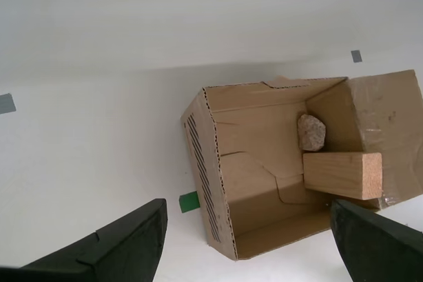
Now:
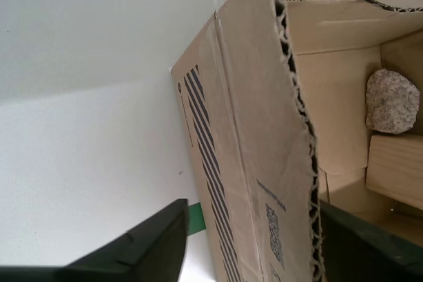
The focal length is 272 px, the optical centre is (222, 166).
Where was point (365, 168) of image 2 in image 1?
[302, 174]
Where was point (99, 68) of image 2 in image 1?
[143, 117]
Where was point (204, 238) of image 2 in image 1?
[199, 214]
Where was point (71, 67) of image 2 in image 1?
[130, 116]
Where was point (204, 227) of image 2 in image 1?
[199, 206]
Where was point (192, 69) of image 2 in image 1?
[190, 115]
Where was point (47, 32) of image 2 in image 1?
[119, 100]
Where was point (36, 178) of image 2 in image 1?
[109, 172]
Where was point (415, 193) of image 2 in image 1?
[326, 184]
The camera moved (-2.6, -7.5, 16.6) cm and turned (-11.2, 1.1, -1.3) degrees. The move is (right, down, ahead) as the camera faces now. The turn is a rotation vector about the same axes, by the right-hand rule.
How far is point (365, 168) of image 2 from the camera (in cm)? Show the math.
Same point in image 1: (302, 174)
Lens distortion: small
Without the rotation = (302, 174) rotated by (11.2, -1.1, 1.3) degrees = (298, 122)
Disparity in x = 298 - 365 = -67 px
Pixels from centre = 298 - 222 = 76 px
Depth = (focal length × move right - pixels from centre × move ahead) / disparity = (272 × (-2.6) - 76 × 16.6) / (-67) = (-707.2 - 1261.6) / (-67) = -1968.8 / (-67) = 29.4 cm
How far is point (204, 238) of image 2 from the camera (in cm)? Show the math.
Same point in image 1: (199, 214)
Lens distortion: small
Without the rotation = (199, 214) rotated by (11.2, -1.1, 1.3) degrees = (194, 160)
Disparity in y = 160 - 238 = -78 px
Pixels from centre = 160 - 166 = -6 px
Depth = (focal length × move down - pixels from centre × move ahead) / disparity = (272 × (-7.5) - (-6) × 16.6) / (-78) = (-2040 - (-99.6)) / (-78) = -1940.4 / (-78) = 24.9 cm
